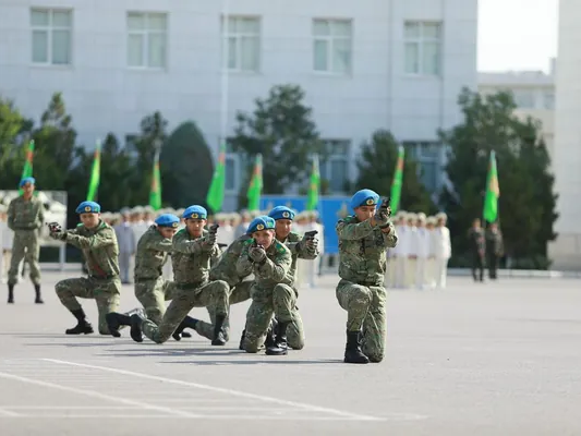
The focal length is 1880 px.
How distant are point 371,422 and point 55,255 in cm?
4928

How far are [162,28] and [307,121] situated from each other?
21.3 feet

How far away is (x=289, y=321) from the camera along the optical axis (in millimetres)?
19531

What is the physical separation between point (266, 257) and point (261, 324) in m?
0.88

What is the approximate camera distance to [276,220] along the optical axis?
20.0m

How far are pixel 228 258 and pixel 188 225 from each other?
2.02 ft

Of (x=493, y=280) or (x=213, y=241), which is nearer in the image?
(x=213, y=241)

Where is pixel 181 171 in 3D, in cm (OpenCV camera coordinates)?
(-369, -157, 6356)

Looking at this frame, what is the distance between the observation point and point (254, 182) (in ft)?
183

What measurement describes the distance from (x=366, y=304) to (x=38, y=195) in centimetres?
3625

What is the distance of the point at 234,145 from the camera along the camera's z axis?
66.7 meters

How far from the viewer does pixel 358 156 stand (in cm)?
6906

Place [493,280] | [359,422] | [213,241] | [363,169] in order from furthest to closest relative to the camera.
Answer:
1. [363,169]
2. [493,280]
3. [213,241]
4. [359,422]

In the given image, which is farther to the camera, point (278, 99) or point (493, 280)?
point (278, 99)

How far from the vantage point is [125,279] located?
45686mm

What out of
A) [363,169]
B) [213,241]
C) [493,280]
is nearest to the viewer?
[213,241]

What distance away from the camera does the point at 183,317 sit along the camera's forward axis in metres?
20.9

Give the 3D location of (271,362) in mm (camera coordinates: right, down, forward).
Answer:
(-180, 1405, 18281)

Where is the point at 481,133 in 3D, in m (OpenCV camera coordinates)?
(6.74, -2.98, 66.38)

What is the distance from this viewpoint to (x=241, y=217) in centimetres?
4662

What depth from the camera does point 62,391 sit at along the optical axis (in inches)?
579

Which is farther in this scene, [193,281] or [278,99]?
[278,99]

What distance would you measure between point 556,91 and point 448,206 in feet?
22.7
